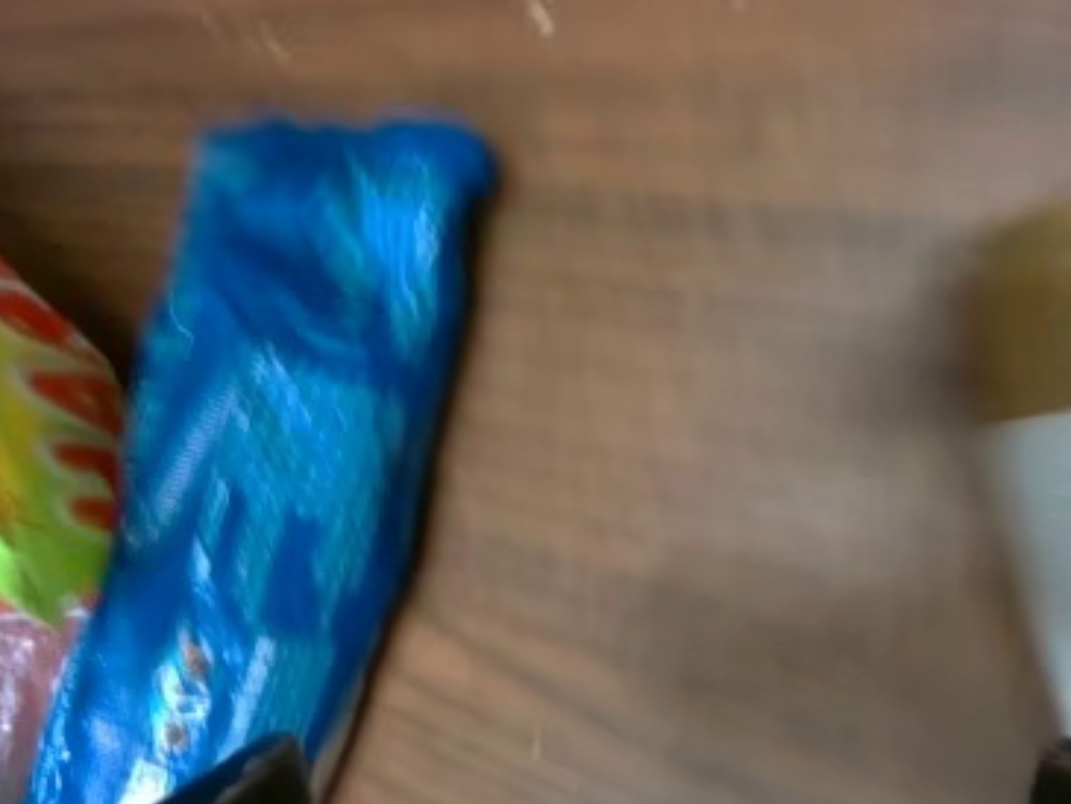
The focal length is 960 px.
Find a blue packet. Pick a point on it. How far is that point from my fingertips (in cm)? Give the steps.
Where the fingertips would meet: at (660, 788), depth ≈ 9.5 cm
Blue packet: at (297, 365), depth ≈ 15.8 cm
Forward = object depth - fingertip depth = 15.8 - 9.5 = 6.3 cm
Right of the fingertips ≈ -6.0 cm
Down from the fingertips ≈ -4.7 cm
Total distance = sqrt(forward^2 + right^2 + down^2) = sqrt(6.3^2 + (-6.0)^2 + (-4.7)^2) = 9.9 cm
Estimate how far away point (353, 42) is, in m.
0.193
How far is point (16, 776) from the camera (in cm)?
18.8
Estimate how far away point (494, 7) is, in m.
0.184
